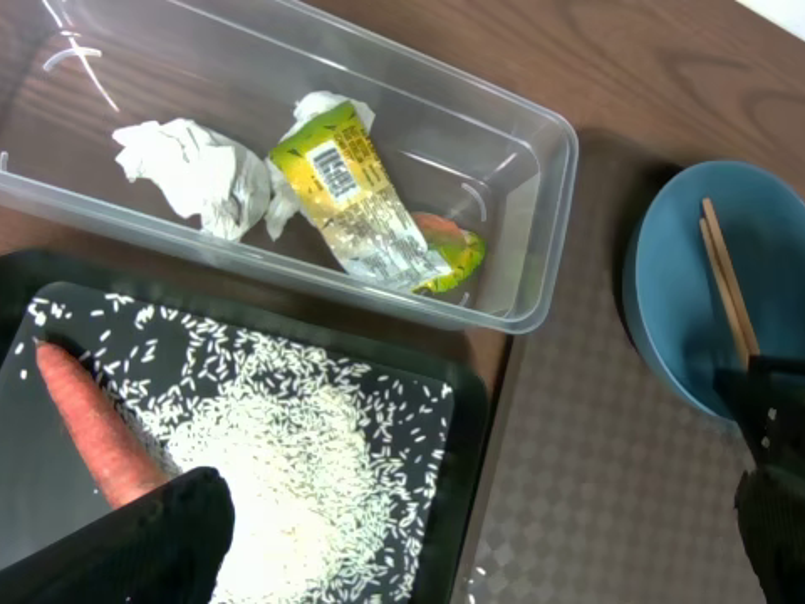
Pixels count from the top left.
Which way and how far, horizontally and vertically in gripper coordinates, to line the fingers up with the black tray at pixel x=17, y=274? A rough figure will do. left by 0.25 meters and down by 0.04 meters
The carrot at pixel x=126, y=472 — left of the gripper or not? yes
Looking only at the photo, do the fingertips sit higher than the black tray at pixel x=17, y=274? no
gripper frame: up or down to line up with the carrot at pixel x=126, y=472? down
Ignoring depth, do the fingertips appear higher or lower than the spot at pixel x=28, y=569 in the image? higher
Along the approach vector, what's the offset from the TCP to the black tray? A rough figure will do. 0.20 meters
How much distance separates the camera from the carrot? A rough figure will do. 0.28 meters
